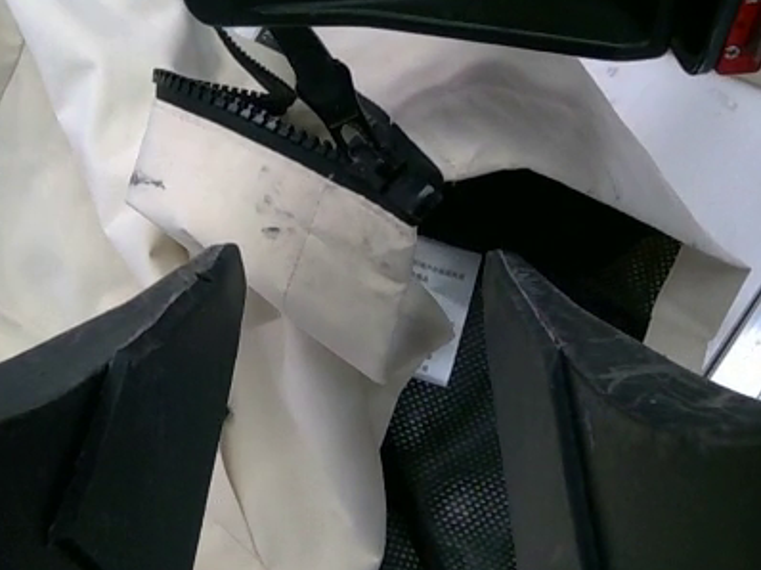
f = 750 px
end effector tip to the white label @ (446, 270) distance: 7 in
